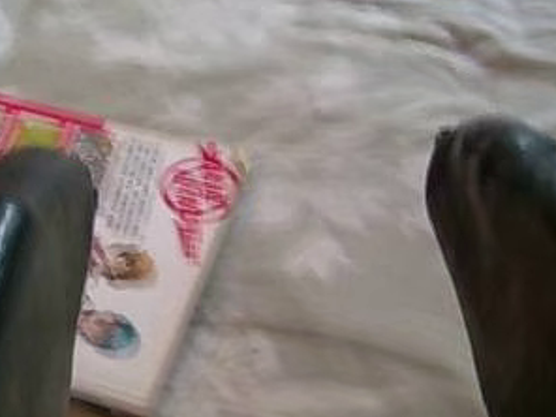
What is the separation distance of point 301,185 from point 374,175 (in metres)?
0.040

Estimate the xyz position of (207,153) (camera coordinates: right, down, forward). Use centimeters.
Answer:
(-3.7, -2.8, 39.4)

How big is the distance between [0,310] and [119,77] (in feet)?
1.269

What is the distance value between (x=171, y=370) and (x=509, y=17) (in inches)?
13.60

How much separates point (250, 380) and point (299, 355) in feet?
0.079

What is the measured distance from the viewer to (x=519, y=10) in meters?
0.521

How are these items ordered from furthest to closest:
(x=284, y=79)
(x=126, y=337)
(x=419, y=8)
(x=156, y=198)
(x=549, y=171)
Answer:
(x=419, y=8) > (x=284, y=79) > (x=156, y=198) > (x=126, y=337) > (x=549, y=171)

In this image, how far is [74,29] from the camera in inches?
18.13

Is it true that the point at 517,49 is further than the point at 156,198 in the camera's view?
Yes

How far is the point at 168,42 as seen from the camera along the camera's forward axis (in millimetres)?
461

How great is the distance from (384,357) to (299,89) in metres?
0.183

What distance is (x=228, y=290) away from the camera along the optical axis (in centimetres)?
33.8

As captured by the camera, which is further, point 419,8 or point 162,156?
point 419,8

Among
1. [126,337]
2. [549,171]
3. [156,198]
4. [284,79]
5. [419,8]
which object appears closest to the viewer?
[549,171]

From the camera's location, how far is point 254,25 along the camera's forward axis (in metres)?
0.482

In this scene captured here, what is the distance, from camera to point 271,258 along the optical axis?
1.156 ft

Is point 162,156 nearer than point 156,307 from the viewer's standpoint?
No

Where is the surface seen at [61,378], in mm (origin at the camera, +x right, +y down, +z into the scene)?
(-24, 18, 80)

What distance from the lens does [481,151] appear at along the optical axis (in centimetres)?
8.5

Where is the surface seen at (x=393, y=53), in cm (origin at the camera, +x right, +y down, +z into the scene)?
(7.0, -9.4, 47.3)

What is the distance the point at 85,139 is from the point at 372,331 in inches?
7.00

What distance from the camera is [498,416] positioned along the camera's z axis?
0.083 metres

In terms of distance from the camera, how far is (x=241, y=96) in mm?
432
